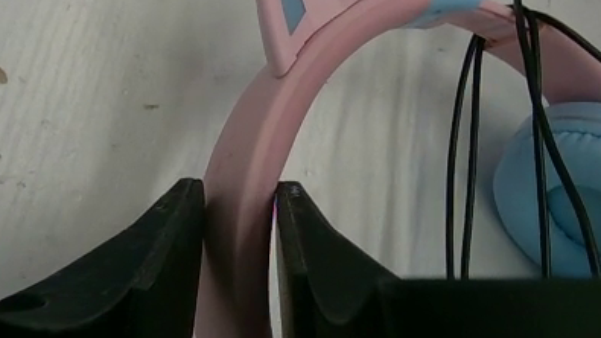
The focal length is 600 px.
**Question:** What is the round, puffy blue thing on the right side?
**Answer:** A headphone ear cushion

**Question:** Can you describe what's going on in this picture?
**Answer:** A black two-fingered gripper is positioned around the curved pink band of a pair of headphones, which has a pointed ear-like decoration with a blue center. A blue padded ear cup and some thin black cords are on the right. Everything is seen against a pale, slightly marked surface.

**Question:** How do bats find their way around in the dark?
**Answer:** Many bats use echolocation, making high-pitched calls and listening for the echoes.

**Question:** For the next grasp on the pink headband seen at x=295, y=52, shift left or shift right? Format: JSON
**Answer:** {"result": "right"}

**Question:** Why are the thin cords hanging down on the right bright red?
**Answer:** They're actually black.

